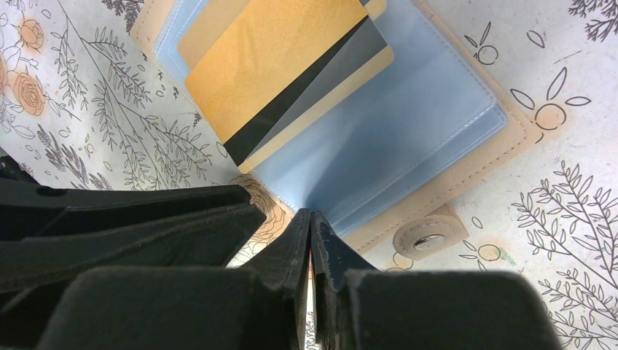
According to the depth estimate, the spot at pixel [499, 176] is 12.3 cm from the camera.
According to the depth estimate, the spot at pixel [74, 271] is 9.9 cm from the camera.
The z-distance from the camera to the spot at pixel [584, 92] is 10.7 cm.
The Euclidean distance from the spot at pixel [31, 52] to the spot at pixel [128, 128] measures 8.2 cm.
